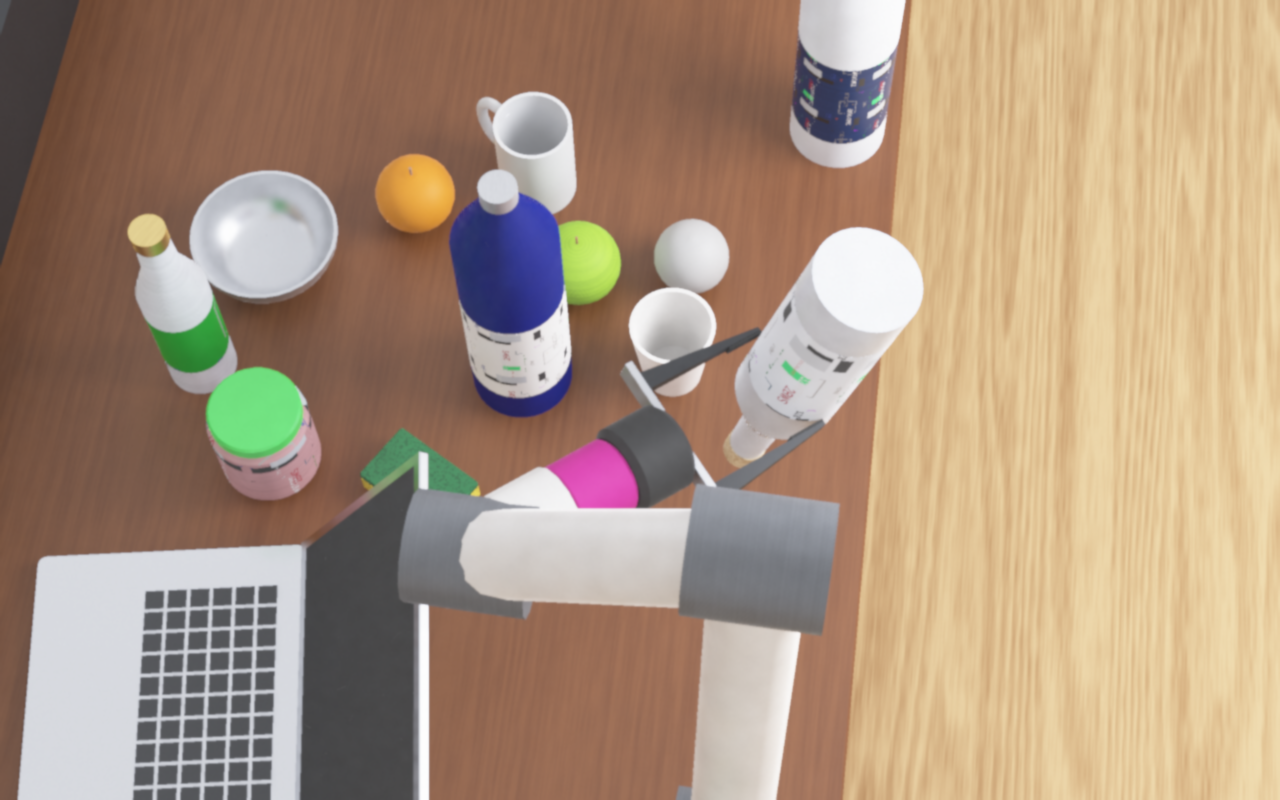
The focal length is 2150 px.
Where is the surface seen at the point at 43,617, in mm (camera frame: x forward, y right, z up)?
(1801, -499, -182)

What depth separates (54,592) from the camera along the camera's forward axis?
181.1 centimetres

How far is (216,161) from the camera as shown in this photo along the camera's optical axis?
2.013m

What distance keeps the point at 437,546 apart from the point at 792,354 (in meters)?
0.274

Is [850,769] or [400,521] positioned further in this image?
[850,769]

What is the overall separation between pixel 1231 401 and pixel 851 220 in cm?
92.2

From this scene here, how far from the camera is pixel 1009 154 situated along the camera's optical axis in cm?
286.4

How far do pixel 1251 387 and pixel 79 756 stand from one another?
1585 mm

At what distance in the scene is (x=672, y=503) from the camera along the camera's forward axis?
1852mm

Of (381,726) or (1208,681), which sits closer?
(381,726)

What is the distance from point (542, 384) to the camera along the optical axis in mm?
1845

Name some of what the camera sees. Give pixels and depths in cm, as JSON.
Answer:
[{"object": "cup", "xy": [671, 333], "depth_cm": 190.0}, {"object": "mug", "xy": [531, 136], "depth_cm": 198.2}]

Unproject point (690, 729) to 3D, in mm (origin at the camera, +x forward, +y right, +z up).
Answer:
(1763, 41, -270)

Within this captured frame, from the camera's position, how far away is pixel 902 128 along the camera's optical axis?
288.5 centimetres

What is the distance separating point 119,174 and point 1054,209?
4.317 feet

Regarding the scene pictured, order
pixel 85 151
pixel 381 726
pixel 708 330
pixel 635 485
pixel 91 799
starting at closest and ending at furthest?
pixel 635 485 → pixel 381 726 → pixel 91 799 → pixel 708 330 → pixel 85 151

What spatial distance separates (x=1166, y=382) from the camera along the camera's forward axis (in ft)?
8.894

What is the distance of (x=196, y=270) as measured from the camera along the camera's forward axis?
1.785 metres
